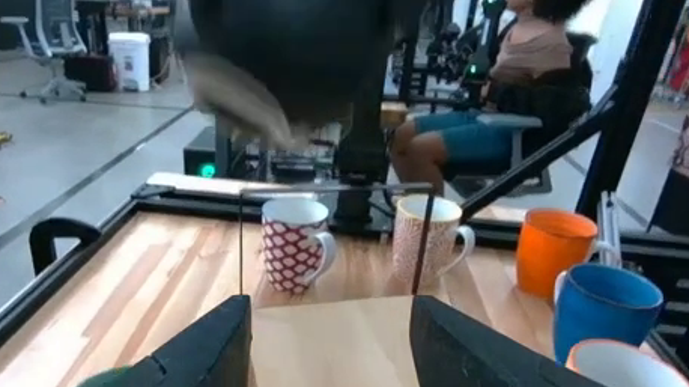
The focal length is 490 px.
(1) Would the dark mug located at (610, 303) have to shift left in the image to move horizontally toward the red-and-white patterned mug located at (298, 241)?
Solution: Yes
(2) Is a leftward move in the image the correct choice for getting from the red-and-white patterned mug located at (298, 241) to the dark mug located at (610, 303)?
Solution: No
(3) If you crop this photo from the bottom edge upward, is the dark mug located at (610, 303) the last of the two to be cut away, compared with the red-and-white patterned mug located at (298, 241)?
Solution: No
